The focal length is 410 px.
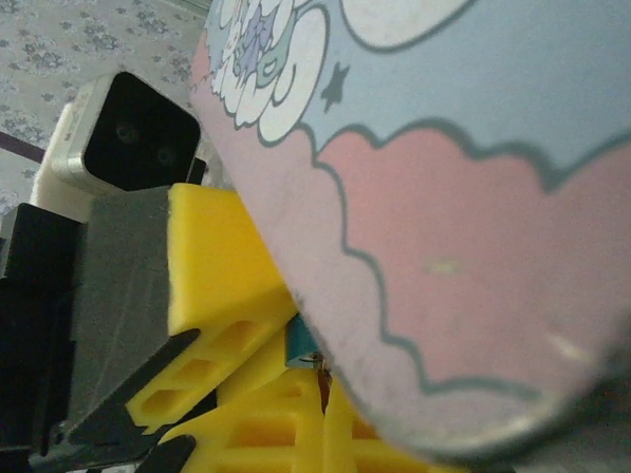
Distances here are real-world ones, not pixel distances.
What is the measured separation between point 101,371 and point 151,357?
0.052ft

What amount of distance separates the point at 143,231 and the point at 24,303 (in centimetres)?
4.2

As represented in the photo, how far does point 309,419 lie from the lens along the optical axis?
2.71 inches

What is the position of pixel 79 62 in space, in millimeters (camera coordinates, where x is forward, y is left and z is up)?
(597, 344, 254)

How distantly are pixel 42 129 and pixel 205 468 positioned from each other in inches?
25.79

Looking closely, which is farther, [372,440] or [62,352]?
[62,352]

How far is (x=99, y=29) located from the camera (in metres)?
0.61

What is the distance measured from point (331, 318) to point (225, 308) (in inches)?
0.95

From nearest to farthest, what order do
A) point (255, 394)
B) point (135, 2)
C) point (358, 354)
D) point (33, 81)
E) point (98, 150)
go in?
point (358, 354)
point (255, 394)
point (98, 150)
point (33, 81)
point (135, 2)

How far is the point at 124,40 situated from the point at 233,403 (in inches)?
27.59

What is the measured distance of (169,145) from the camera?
0.14 m

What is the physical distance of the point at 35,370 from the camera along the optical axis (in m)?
0.10

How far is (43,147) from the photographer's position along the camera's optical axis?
57.0cm

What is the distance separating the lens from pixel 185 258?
0.08m

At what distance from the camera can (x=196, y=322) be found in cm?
7.3

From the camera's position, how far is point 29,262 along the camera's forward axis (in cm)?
10.8

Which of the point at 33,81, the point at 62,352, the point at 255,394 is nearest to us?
the point at 255,394

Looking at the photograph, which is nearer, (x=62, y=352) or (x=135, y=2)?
(x=62, y=352)

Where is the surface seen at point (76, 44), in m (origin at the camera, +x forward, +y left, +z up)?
(0.597, 0.349, 0.280)

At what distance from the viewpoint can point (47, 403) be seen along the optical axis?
93mm

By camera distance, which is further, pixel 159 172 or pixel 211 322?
pixel 159 172

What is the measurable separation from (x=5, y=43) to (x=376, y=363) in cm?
71.8

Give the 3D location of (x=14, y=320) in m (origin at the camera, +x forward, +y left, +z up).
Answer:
(0.098, 0.072, -0.020)
